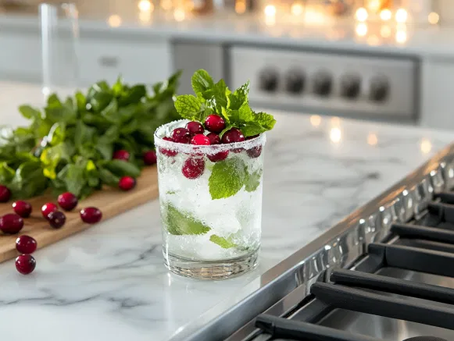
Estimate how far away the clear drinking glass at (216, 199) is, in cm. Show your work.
Edges: (187, 120), (187, 277)
Physical size ≈ 11.5 cm
Size in pixels = 277 − 120 = 157 px
Focal length ≈ 1330 px
Depth = focal length × physical size / size in pixels = 1330 × 11.5 / 157 = 97.4 cm
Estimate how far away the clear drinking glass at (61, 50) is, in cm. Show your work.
Edges: (41, 4), (45, 98)
Physical size ≈ 10.3 cm
Size in pixels = √((45 − 41)² + (98 − 4)²) = 94 px
Depth = focal length × physical size / size in pixels = 1330 × 10.3 / 94 = 145.7 cm
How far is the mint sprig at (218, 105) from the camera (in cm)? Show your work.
Edges: (191, 80), (276, 121)
Physical size ≈ 7.1 cm
Size in pixels = √((276 − 191)² + (121 − 80)²) = 94 px
Depth = focal length × physical size / size in pixels = 1330 × 7.1 / 94 = 100.5 cm
